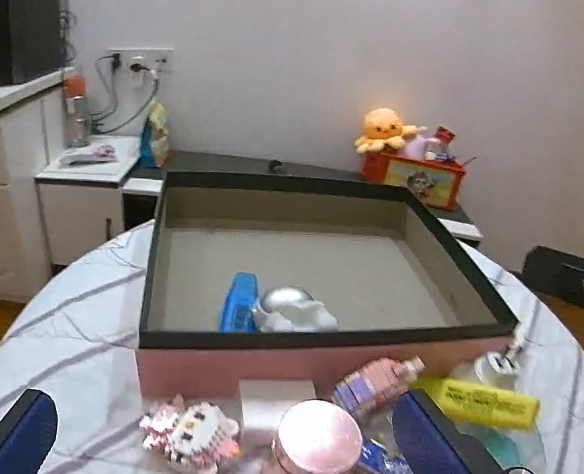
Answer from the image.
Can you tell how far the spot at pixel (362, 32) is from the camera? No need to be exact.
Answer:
128 cm
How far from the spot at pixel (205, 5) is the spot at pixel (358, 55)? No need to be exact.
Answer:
55 cm
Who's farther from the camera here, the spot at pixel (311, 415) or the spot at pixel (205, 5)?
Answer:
The spot at pixel (205, 5)
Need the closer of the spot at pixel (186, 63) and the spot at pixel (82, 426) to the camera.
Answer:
The spot at pixel (82, 426)
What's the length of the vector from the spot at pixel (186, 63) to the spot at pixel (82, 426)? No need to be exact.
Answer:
135 cm
